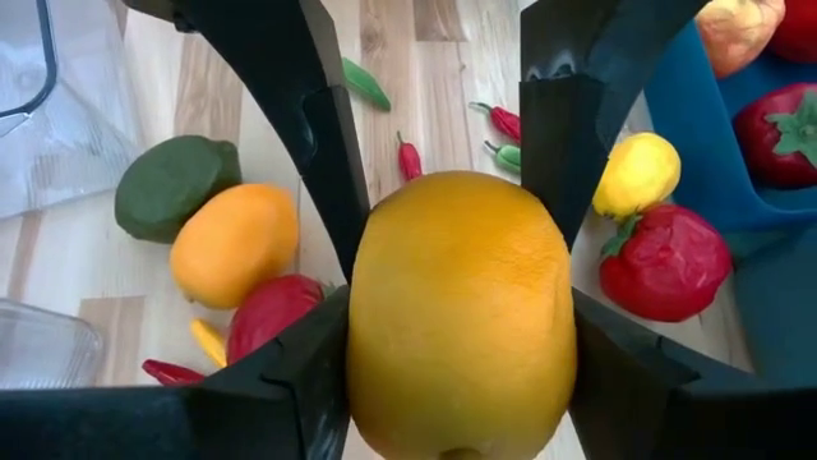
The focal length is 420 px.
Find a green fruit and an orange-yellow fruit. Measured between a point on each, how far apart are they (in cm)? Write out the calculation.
Green fruit: pixel (188, 168), depth: about 24.0 cm
Orange-yellow fruit: pixel (461, 353), depth: about 7.4 cm
Gap in the image plane: about 15.2 cm
Depth gap = 24.0 - 7.4 = 16.6 cm
Straight-line distance = sqrt(gap in the image plane^2 + depth gap^2) = sqrt(15.2^2 + 16.6^2) = 22.5 cm
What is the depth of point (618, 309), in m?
0.272
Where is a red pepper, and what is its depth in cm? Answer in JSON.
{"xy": [665, 267], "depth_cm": 22.3}
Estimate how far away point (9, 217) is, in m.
0.269
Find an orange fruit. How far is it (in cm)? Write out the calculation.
Position in the image: (234, 248)
Edges: (179, 287), (293, 200)
Apparent size = sqrt((293 - 179)^2 + (287 - 200)^2) = 143 px
Real size: about 7.6 cm
Distance = focal length * real size / apparent size = 420 * 7.6 / 143 = 22.3 cm
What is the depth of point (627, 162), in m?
0.259
